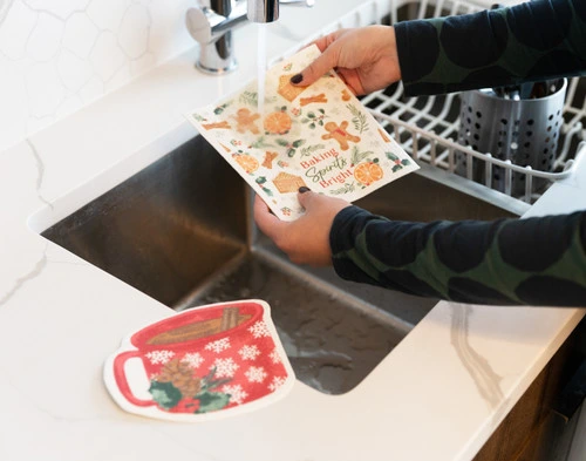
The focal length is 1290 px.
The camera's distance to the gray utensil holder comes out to 5 feet.
